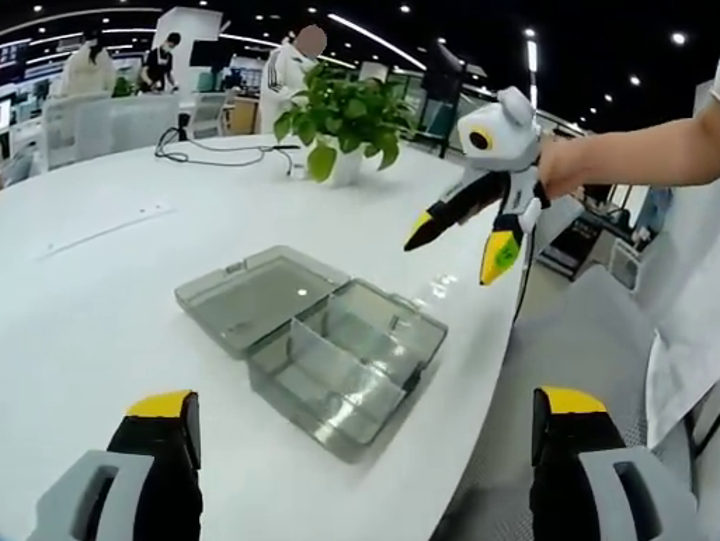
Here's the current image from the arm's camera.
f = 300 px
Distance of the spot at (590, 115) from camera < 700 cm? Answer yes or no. yes
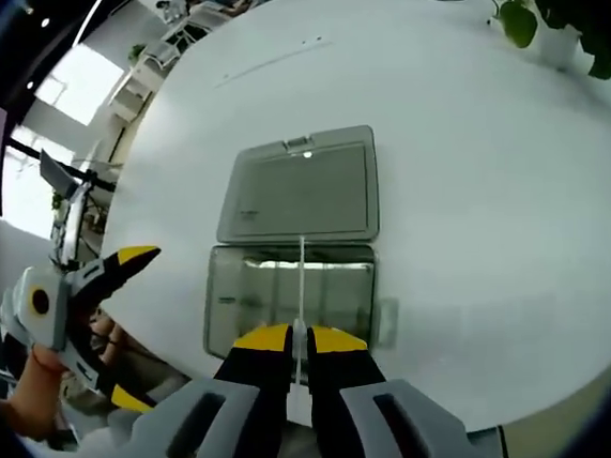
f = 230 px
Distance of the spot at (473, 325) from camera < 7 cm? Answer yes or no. no
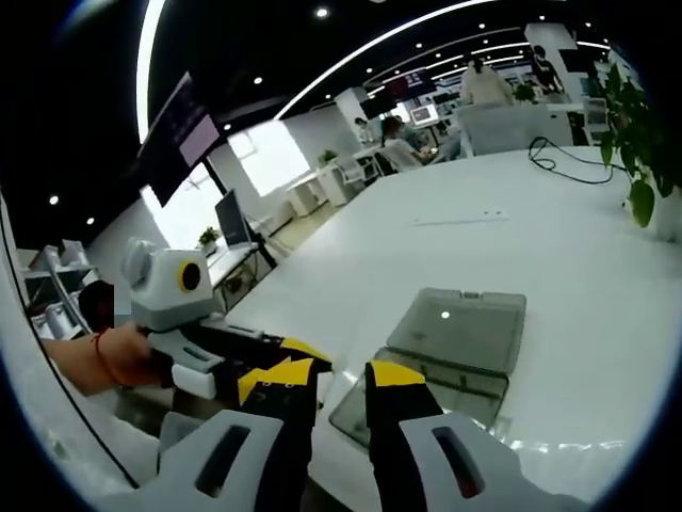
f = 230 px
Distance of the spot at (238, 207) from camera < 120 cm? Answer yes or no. yes
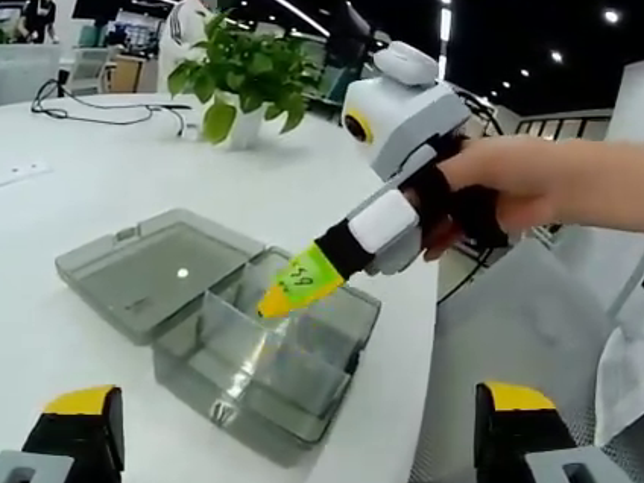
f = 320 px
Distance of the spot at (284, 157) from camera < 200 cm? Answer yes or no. yes
